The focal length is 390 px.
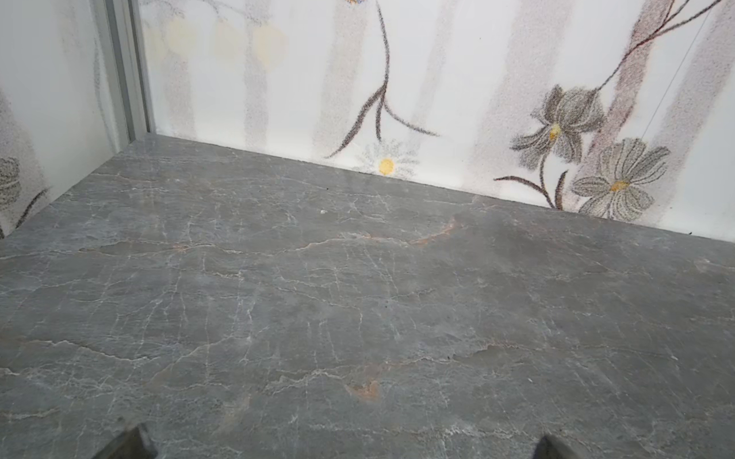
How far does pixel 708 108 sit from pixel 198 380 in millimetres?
570

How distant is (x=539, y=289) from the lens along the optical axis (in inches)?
13.57

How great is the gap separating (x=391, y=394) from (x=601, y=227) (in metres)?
0.343

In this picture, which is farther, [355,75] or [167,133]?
[167,133]

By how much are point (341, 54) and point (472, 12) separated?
14.2 cm

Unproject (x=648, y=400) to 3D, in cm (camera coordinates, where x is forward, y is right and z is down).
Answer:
(27.3, 18.6, 10.7)

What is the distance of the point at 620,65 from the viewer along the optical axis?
1.433ft

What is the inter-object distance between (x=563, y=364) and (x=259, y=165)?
0.335 meters

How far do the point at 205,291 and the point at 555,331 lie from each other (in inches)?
10.40

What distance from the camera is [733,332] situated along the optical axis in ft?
1.141

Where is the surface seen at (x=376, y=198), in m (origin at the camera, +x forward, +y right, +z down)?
(0.415, 0.008, -0.031)

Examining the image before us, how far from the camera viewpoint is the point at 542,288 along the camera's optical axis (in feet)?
1.132

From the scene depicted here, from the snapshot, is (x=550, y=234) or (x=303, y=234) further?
(x=550, y=234)

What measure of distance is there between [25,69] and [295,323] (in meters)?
0.314

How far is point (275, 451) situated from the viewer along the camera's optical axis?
0.195m

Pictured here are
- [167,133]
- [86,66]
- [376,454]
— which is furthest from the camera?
[167,133]

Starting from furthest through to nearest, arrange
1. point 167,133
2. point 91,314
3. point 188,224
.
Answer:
point 167,133 > point 188,224 > point 91,314

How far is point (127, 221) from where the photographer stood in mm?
311

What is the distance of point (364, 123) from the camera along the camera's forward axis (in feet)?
1.544

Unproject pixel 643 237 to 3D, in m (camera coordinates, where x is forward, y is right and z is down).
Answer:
(0.456, 0.306, 0.008)

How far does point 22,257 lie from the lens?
0.848 ft

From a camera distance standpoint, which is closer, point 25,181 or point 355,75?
point 25,181

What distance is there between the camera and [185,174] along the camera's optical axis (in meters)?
0.382
